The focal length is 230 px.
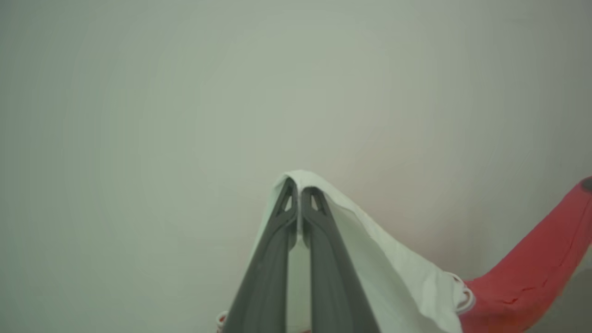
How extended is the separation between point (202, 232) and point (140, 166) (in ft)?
0.424

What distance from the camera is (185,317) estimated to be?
32.7cm

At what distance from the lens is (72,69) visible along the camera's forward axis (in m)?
0.281

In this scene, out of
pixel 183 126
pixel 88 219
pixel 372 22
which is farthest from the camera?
pixel 372 22

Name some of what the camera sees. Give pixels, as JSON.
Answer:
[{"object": "garment", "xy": [397, 272]}]

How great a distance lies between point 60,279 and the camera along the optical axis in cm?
27.4

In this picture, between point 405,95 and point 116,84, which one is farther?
point 405,95

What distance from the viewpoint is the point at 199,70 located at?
32.2 cm

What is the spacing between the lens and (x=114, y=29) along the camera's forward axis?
0.916 feet

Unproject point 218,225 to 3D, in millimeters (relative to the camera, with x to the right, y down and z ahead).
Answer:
(-116, 72, 336)

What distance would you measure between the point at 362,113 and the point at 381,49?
0.377ft

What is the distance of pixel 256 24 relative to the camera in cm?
33.6

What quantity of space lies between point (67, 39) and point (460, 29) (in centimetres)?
65.4

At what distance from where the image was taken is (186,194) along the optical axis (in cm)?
31.2

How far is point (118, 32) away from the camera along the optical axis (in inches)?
11.08

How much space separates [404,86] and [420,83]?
0.115 ft

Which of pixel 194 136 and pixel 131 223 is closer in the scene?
pixel 131 223

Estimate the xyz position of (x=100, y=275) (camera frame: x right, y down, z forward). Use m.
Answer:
(-0.260, 0.133, 0.286)
